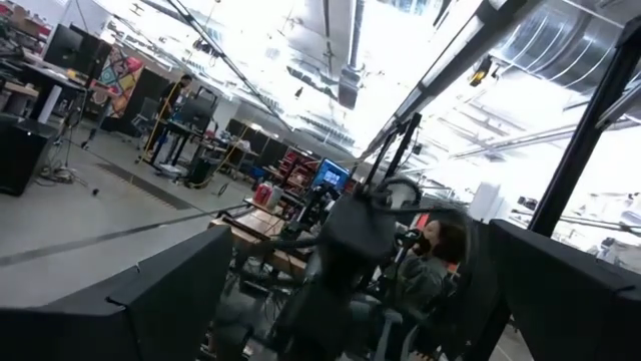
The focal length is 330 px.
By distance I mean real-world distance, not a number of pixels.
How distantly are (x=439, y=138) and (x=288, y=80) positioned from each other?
2.612 m

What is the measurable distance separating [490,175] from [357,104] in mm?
2324

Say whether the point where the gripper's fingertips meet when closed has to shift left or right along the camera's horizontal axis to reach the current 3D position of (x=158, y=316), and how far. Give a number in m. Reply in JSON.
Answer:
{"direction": "left", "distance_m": 0.045}

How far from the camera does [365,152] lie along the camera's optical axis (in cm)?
537.7

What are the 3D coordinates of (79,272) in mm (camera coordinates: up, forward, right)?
(-623, 2246, -1699)

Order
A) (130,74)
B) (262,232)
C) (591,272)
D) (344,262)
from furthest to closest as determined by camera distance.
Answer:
(130,74), (262,232), (344,262), (591,272)

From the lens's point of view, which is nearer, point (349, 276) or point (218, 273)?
point (218, 273)

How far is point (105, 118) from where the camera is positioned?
5.476 m

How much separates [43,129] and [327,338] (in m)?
3.762

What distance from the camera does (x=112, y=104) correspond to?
5.376m

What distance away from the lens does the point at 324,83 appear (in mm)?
5394

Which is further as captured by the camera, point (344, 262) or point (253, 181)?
point (253, 181)

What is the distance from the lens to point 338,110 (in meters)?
5.442

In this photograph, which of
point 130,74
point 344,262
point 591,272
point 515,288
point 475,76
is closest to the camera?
point 591,272

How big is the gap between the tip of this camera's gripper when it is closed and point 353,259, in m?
0.177

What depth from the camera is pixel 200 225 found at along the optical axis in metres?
4.189

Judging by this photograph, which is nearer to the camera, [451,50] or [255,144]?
[451,50]

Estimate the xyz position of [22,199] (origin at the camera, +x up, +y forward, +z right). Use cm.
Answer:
(-13.9, 281.3, -262.7)

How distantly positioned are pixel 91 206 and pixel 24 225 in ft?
2.708

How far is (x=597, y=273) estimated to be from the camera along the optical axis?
2.67 inches

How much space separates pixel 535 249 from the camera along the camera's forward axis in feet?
0.265

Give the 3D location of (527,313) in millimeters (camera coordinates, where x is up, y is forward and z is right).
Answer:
(-34, 85, 54)

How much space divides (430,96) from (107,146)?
17.276 feet

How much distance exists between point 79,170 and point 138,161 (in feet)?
4.714

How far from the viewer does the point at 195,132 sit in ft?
17.719

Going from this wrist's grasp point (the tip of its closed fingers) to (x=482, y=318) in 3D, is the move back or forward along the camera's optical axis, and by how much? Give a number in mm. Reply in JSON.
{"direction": "forward", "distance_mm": 570}

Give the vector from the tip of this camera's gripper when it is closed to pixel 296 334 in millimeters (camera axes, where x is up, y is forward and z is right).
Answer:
(-110, 168, -32)
